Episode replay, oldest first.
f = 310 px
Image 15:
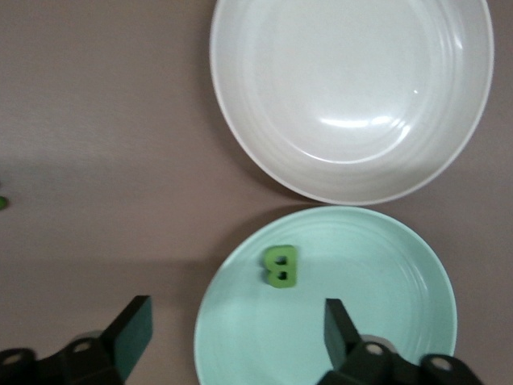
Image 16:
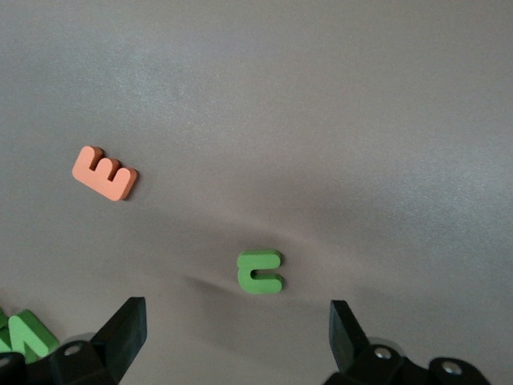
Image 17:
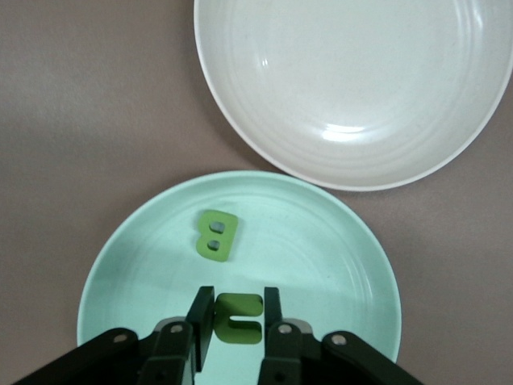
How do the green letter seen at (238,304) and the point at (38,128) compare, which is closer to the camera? The green letter seen at (238,304).
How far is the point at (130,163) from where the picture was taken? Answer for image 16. Around 17.8 cm.
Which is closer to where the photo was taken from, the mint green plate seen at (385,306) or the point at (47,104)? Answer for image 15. The point at (47,104).
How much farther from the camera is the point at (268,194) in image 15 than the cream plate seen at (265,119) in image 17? 3.8 cm.
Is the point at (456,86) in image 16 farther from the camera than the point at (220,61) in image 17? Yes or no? No.
